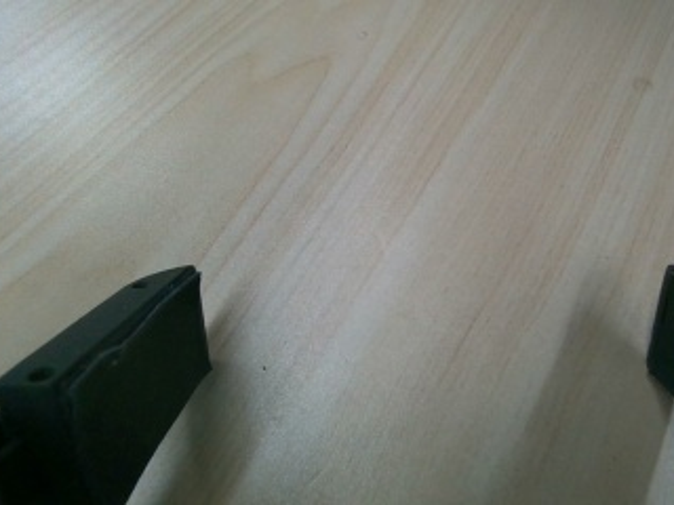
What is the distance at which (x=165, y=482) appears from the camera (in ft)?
0.30

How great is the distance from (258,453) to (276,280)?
0.04 m

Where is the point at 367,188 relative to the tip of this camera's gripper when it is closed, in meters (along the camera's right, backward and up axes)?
(-0.013, -0.005, 0.024)

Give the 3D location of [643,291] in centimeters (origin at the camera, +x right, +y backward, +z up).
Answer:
(7.0, -9.7, -0.9)

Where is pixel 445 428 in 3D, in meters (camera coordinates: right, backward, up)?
(0.022, -0.089, -0.035)

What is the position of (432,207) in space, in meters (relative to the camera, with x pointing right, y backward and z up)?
(0.024, -0.112, 0.011)

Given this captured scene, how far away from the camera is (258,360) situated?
3.91 inches

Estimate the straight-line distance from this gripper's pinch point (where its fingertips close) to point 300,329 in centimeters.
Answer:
3.2

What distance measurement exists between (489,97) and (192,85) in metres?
0.09

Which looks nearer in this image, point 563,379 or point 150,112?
point 563,379

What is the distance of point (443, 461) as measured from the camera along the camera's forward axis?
87mm

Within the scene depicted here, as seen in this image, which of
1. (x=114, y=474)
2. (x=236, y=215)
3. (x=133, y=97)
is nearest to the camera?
(x=114, y=474)

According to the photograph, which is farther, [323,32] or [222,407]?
[323,32]

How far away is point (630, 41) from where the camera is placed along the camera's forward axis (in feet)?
0.44

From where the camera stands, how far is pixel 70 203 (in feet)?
0.40

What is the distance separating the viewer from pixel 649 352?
8.8cm

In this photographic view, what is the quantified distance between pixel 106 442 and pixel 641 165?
130mm

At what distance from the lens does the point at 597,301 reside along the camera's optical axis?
97mm

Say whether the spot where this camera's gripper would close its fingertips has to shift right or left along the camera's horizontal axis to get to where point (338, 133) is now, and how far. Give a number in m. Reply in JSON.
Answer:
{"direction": "left", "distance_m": 0.020}

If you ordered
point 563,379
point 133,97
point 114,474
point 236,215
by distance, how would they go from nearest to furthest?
point 114,474, point 563,379, point 236,215, point 133,97

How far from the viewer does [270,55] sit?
0.14 metres

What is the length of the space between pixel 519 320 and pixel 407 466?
0.04 m

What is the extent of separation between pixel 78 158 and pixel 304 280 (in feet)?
0.24

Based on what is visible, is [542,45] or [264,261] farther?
[542,45]

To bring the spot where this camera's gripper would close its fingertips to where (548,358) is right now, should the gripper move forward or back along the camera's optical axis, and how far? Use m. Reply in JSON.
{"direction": "back", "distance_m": 0.019}

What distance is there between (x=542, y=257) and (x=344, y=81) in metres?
0.08

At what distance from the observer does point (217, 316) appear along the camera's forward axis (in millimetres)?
105
